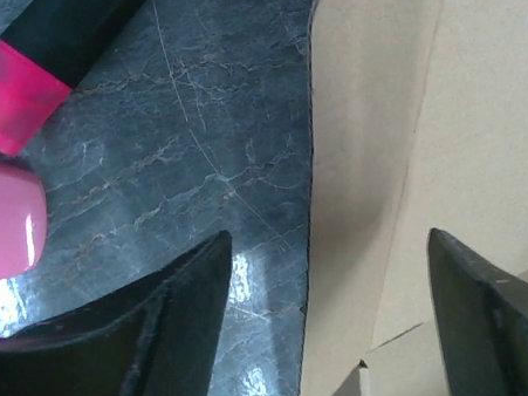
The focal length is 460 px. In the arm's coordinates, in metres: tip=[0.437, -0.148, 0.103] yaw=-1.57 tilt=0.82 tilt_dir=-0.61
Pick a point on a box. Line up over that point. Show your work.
Box: at (507, 61)
Where the gripper would land: (328, 234)
Gap right in the picture ≈ 0.069 m
Gap up in the picture ≈ 0.054 m
Picture right, in the arm's axes = (cos(yaw), sin(yaw)) = (cos(-1.57), sin(-1.57)) = (0.001, -1.000)
Picture up, in the arm's axes = (-sin(yaw), cos(yaw)) = (1.000, 0.001)
Move = gap right * picture right + gap up * picture up = 0.069 * (0.001, -1.000) + 0.054 * (1.000, 0.001) = (0.054, -0.069) m
Goal = tip + move = (0.437, -0.148) + (0.054, -0.069) = (0.491, -0.217) m
Distance to move = sqrt(0.054^2 + (-0.069)^2) = 0.088 m
Lined up before the move (within 0.02 m)? 0.088 >= 0.02, so no
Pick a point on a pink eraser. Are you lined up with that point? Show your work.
Pink eraser: at (0, 217)
Where the gripper would land: (328, 234)
Gap right in the picture ≈ -0.093 m
Gap up in the picture ≈ 0.003 m
Picture right, in the arm's axes = (cos(yaw), sin(yaw)) = (cos(-1.57), sin(-1.57)) = (0.001, -1.000)
Picture up, in the arm's axes = (-sin(yaw), cos(yaw)) = (1.000, 0.001)
Move = gap right * picture right + gap up * picture up = -0.093 * (0.001, -1.000) + 0.003 * (1.000, 0.001) = (0.003, 0.093) m
Goal = tip + move = (0.437, -0.148) + (0.003, 0.093) = (0.440, -0.055) m
Distance to move = sqrt(0.003^2 + 0.093^2) = 0.093 m
Lined up (within 0.02 m)? 0.093 >= 0.02, so no
